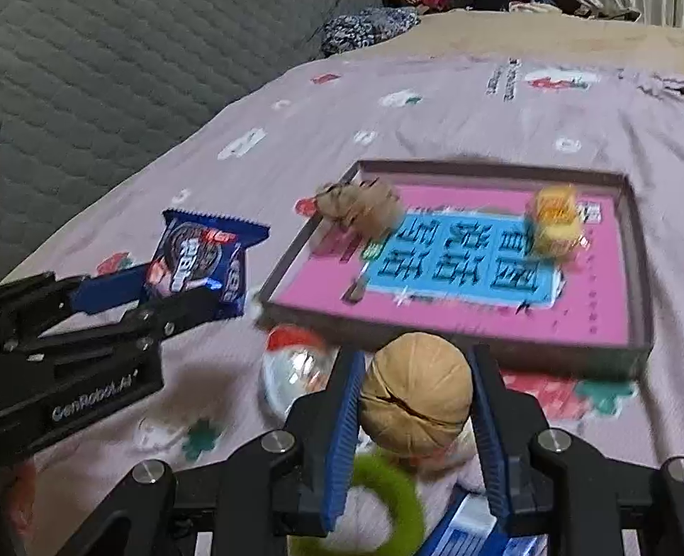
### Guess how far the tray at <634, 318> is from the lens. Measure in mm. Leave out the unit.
272

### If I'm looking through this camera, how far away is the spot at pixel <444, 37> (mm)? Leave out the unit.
1082

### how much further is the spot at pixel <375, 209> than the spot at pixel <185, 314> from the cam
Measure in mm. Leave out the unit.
202

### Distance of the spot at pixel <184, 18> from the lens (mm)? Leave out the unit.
790

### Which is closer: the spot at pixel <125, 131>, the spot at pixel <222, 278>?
spot at pixel <222, 278>

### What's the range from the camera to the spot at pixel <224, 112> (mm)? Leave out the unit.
775

